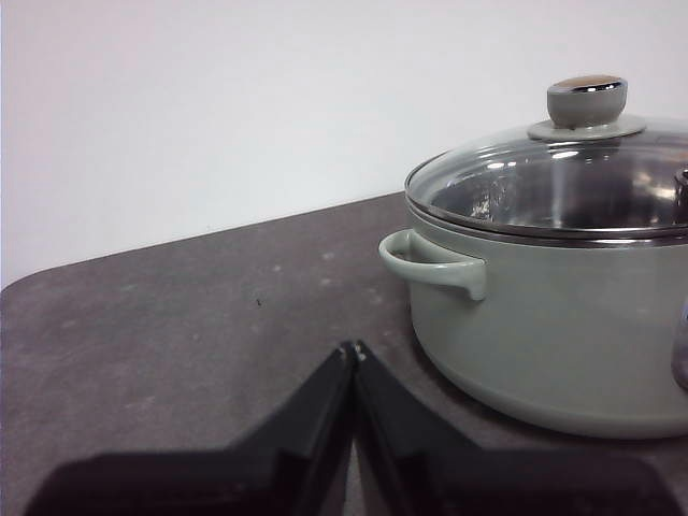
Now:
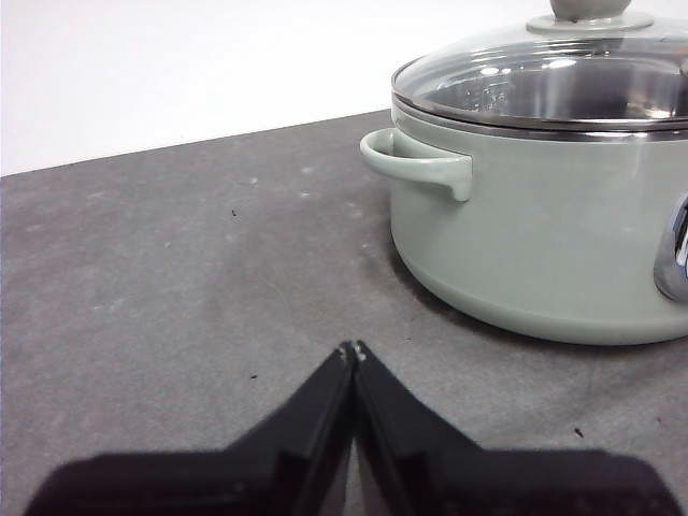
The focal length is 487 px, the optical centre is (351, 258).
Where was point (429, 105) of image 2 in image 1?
[441, 213]
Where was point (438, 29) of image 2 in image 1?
[446, 117]
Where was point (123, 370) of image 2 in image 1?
hidden
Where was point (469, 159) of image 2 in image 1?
[482, 263]
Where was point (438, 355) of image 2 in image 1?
hidden
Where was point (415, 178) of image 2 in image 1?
[432, 282]
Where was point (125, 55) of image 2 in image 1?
[157, 156]
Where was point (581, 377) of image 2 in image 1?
hidden
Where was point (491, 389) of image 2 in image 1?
hidden
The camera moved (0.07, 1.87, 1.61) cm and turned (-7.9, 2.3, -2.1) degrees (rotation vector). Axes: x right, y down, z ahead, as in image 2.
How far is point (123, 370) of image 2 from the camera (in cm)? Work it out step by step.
Same point in image 1: hidden, so can't triangulate
Estimated depth ≈ 32.0 cm
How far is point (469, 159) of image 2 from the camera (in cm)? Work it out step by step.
Same point in image 1: (482, 263)
Lens distortion: small
Corrected for the turn = (482, 263) rotated by (7.9, -2.3, 2.1) degrees = (463, 200)
Shift in y = 200 − 159 = 41 px
Pixels from centre = 200 − 258 = -58 px
Depth = (focal length × move down − pixels from centre × move ahead) / shift = (487 × 1.87 − (-58) × 1.61) / 41 = (910.69 − (-93.38)) / 41 = 1004.07 / 41 = 24.5 cm
